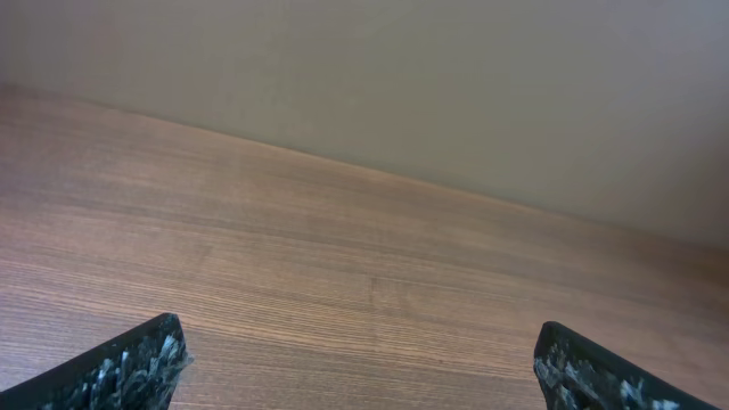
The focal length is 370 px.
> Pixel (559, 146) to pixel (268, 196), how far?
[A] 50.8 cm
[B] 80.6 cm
[A] 50.8 cm
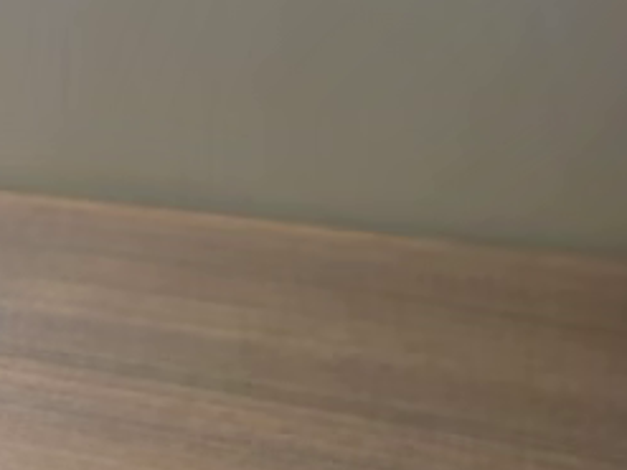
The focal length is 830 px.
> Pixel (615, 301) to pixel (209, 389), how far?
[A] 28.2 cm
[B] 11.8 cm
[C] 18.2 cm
[A] 28.2 cm
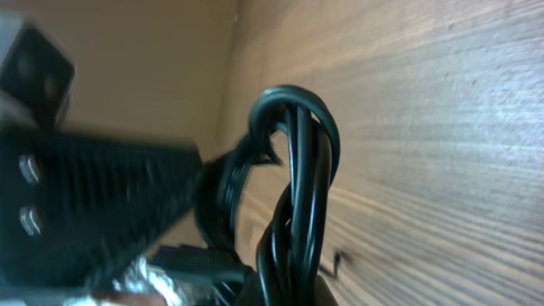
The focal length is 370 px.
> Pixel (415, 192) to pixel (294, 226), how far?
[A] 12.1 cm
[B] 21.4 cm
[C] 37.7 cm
[B] 21.4 cm
